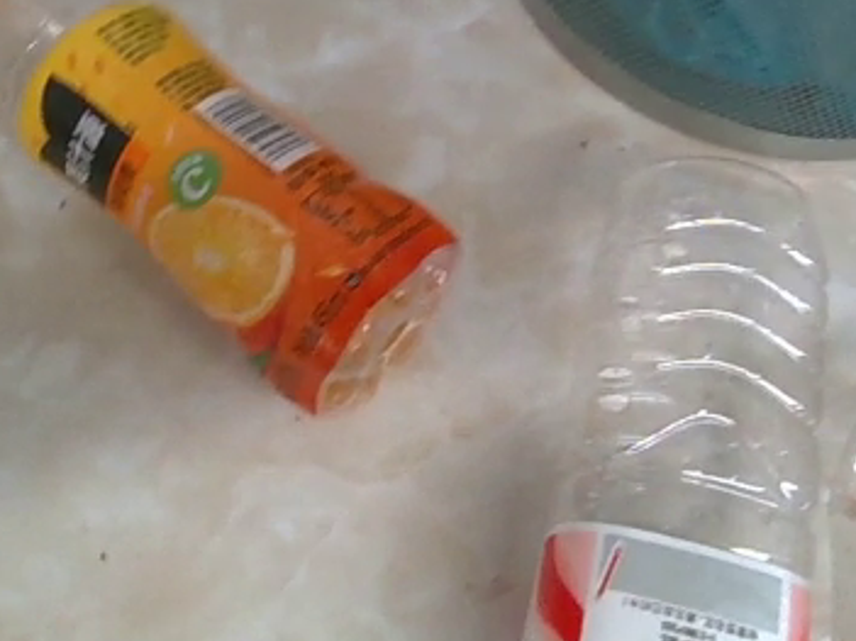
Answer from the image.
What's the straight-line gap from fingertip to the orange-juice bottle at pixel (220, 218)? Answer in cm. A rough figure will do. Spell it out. seventeen centimetres
